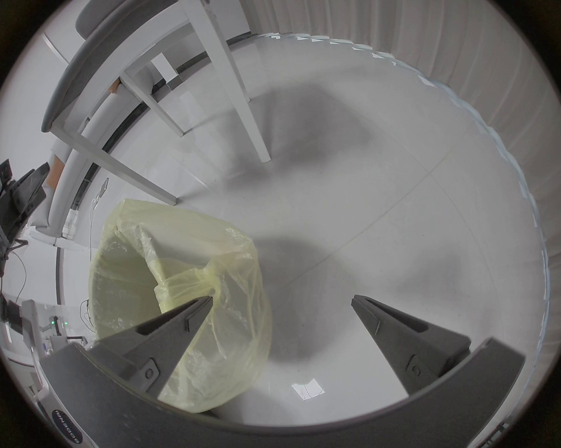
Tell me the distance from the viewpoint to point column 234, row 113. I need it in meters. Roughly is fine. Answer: Around 0.51 meters.
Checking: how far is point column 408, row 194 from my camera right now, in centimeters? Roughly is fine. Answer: Around 29 centimeters.
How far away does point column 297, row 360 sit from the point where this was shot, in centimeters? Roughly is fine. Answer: Around 25 centimeters.
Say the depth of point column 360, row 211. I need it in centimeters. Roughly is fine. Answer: Around 31 centimeters.
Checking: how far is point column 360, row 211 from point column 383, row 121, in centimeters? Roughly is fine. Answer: Around 33 centimeters.
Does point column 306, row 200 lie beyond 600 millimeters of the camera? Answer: No.
